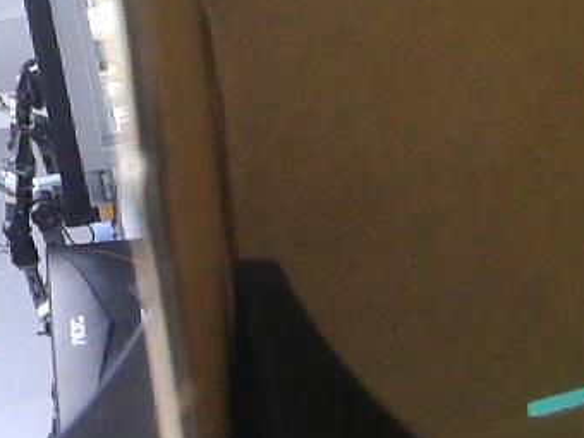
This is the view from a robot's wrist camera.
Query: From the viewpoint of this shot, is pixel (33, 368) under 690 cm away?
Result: yes
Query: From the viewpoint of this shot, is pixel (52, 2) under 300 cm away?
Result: yes
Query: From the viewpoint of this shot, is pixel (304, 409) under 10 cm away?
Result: yes
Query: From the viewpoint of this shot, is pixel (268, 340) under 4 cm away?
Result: no
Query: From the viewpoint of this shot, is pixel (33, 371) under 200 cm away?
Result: no
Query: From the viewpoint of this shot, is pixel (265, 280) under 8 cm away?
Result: no
